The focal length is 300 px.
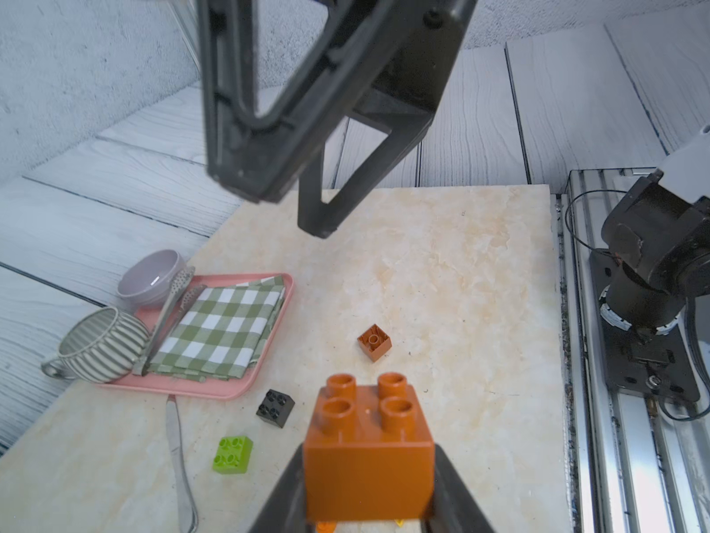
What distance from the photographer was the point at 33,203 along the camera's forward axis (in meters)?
0.490

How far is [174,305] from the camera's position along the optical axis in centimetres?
49.4

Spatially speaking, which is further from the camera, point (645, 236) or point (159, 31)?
point (159, 31)

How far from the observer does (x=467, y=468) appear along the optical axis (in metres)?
0.271

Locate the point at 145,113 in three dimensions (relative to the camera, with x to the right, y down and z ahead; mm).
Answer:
(-420, -286, 625)

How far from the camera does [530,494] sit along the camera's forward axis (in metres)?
0.248

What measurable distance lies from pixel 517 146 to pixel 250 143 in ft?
2.039

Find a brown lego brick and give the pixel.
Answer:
[369,454]

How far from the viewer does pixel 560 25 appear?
45.6 centimetres

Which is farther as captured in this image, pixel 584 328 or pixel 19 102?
pixel 19 102

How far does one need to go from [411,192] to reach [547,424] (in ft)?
1.445

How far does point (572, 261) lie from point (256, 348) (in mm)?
457

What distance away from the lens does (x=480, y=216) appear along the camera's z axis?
517mm

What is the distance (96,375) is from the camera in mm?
419

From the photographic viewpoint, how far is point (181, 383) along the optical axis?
40.0cm

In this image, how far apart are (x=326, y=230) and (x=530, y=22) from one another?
539 mm

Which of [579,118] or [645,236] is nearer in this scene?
[645,236]

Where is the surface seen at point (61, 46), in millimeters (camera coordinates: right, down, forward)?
(-469, -329, 508)
